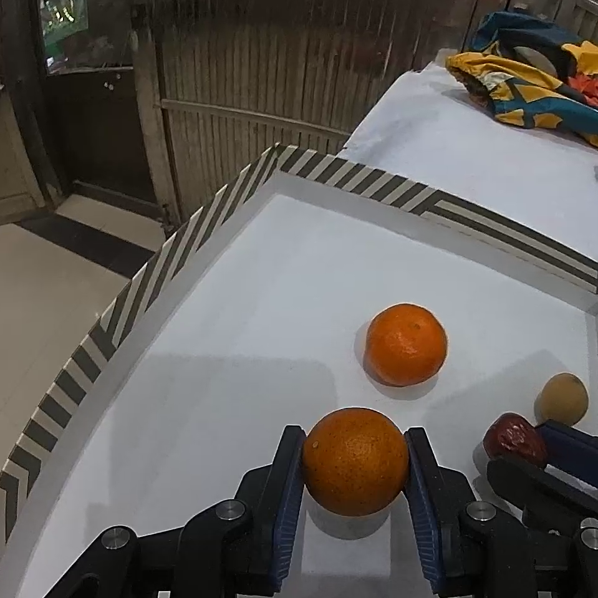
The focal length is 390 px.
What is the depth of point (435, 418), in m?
0.161
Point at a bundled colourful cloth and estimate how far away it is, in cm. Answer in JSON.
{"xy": [591, 91], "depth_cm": 37.1}
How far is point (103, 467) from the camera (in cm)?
12.6
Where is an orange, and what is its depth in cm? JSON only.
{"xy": [355, 458], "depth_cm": 9.8}
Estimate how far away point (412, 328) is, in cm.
14.9
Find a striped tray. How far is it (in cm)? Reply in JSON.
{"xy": [435, 218], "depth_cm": 20.7}
